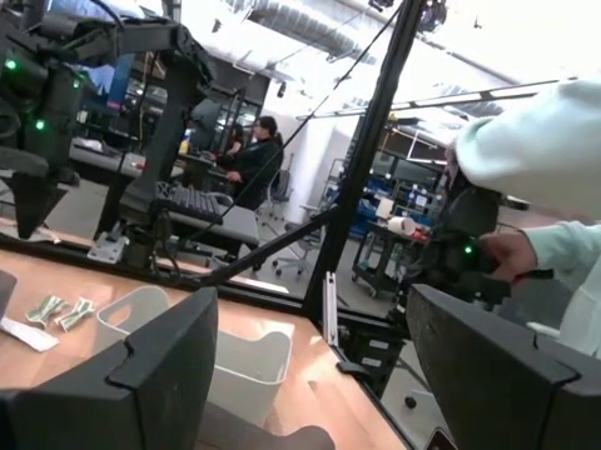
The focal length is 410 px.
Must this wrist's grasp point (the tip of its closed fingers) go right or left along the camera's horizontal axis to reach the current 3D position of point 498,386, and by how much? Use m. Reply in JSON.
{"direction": "right", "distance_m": 0.032}

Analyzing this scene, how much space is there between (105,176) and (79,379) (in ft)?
3.700

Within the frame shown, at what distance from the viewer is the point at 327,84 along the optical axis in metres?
5.058

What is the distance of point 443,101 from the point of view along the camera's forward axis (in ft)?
15.037

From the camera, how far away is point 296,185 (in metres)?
4.879

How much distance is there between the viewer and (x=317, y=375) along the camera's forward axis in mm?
600

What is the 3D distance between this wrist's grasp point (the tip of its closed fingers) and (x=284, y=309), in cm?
72.9

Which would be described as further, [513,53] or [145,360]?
[513,53]

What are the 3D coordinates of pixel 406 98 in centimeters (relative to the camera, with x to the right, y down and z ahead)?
(121.5, -147.0, 479.3)

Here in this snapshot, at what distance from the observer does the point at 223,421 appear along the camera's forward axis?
347 millimetres

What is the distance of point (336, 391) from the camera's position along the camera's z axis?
1.865 feet

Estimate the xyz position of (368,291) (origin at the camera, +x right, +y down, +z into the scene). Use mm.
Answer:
(750, 747, 4568)

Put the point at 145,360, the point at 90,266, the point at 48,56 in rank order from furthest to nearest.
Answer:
the point at 90,266, the point at 48,56, the point at 145,360

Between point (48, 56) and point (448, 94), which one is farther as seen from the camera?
point (448, 94)

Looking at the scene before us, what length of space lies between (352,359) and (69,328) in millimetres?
581

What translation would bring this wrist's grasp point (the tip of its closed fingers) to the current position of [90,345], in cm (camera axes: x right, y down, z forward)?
(-25.4, 12.5, 35.6)

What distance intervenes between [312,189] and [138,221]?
415.8 centimetres

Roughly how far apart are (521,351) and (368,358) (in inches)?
34.08

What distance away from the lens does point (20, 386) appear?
0.360m

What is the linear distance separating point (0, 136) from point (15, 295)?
0.225 meters

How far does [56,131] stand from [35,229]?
0.401ft

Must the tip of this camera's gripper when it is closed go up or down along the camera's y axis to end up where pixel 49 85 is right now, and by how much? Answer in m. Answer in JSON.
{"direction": "up", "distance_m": 0.182}

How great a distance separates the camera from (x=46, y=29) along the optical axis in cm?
45.3

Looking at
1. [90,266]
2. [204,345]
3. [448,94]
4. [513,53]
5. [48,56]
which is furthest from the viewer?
[448,94]

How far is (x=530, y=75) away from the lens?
452.4 centimetres

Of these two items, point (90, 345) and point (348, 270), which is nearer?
point (90, 345)

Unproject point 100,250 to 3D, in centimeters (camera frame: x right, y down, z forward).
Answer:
(-37.5, 4.8, 73.4)
